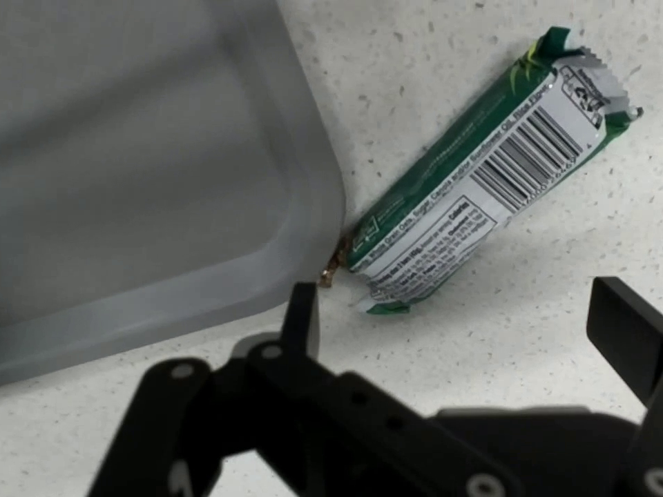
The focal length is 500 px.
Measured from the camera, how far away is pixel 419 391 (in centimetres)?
27.8

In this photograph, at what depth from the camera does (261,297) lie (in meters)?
0.21

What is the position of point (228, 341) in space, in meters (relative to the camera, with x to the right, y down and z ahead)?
(-0.050, 0.046, 0.251)

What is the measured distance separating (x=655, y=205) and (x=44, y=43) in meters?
0.24

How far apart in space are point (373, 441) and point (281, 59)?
117mm

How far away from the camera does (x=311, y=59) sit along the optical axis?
17.1 cm

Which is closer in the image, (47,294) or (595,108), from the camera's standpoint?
(595,108)

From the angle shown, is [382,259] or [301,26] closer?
[301,26]

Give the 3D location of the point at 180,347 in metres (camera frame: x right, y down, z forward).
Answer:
(-0.074, 0.049, 0.253)

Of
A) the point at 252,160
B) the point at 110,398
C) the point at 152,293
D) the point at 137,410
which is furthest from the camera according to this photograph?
the point at 110,398

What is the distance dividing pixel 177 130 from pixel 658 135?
18.2 cm

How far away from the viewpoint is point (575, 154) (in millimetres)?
167

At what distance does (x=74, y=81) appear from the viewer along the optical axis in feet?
0.57

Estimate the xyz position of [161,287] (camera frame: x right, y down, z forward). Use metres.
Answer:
(-0.073, 0.017, 0.224)

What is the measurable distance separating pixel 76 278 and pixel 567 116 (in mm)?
204

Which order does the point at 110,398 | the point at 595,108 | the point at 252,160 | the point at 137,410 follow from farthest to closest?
the point at 110,398 → the point at 252,160 → the point at 595,108 → the point at 137,410

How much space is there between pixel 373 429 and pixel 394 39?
0.13 meters

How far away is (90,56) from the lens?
168 mm

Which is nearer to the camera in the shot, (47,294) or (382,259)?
(382,259)

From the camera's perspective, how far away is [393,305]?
0.22 meters

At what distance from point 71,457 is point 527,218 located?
0.29m

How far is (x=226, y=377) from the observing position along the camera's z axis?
0.12 m

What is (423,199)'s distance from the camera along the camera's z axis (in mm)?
179
